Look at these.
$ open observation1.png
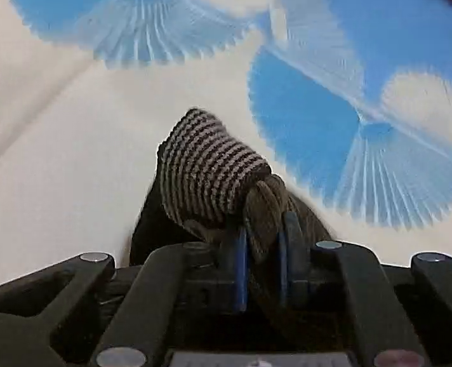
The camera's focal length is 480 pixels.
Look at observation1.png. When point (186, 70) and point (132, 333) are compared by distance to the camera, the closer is point (132, 333).
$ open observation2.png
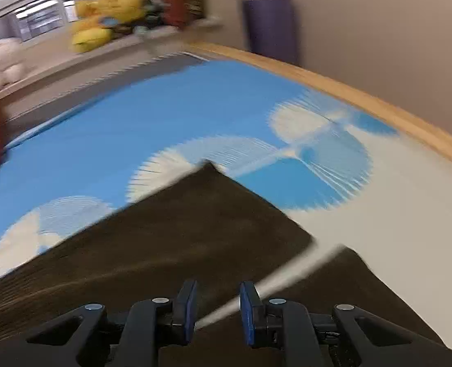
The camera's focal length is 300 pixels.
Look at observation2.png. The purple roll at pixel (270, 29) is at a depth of 1.084 metres.
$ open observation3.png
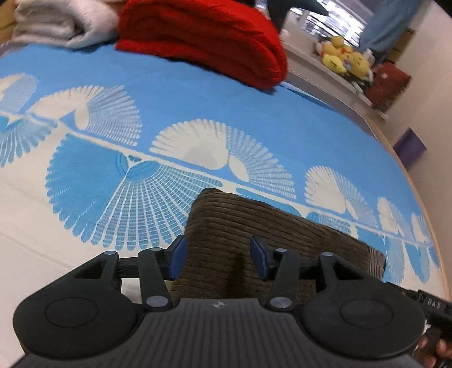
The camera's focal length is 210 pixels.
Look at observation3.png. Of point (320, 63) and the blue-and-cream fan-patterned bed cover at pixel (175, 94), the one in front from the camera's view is the blue-and-cream fan-patterned bed cover at pixel (175, 94).
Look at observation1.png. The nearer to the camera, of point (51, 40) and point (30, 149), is point (30, 149).
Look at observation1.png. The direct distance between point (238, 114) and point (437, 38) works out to 0.438 metres.
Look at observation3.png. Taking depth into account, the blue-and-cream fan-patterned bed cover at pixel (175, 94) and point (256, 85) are 0.311 metres apart.
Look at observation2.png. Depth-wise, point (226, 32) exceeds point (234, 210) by 0.868 metres.
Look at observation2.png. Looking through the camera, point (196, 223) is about 0.418 metres away.
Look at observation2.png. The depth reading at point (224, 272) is 0.343 metres.
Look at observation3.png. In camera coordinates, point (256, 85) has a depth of 0.626 metres.
